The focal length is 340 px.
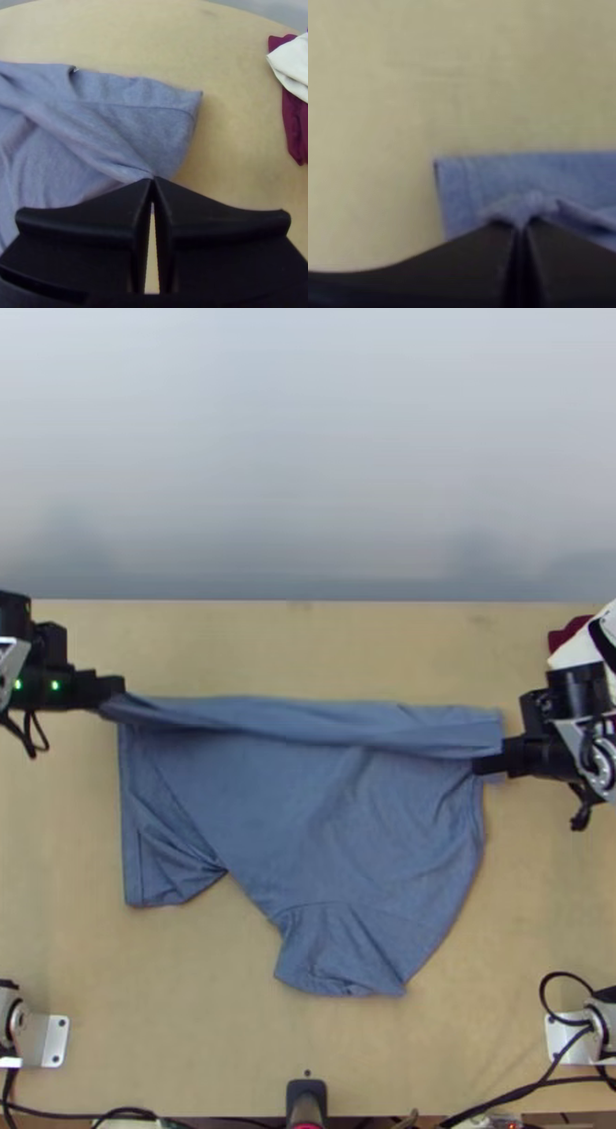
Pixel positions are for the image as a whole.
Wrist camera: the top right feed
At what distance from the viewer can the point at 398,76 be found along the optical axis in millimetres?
232

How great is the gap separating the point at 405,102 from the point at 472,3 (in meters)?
0.102

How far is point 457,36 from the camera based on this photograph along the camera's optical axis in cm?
24.7

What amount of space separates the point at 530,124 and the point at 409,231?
11.0cm

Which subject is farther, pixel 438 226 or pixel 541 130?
pixel 541 130

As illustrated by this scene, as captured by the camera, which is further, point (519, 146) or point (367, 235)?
point (519, 146)

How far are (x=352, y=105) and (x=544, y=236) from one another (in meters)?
0.179

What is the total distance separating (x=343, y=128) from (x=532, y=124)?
0.130 metres

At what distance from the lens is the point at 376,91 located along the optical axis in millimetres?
227

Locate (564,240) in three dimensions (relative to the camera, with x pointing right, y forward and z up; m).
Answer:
(0.024, 0.076, -0.021)

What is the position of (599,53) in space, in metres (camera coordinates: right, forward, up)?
(0.115, 0.263, 0.085)

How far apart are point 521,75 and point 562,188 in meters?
0.088

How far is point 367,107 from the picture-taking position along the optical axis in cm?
22.3

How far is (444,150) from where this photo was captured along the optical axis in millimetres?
223

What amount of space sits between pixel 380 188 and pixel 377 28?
11.9cm

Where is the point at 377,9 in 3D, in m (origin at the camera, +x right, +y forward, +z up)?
(-0.069, 0.244, 0.110)

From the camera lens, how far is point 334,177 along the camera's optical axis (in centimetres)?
20.9

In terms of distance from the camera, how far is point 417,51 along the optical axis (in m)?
0.239

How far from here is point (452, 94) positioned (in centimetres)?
23.4

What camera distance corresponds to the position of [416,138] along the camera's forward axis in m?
0.223

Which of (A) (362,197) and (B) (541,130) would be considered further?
(B) (541,130)
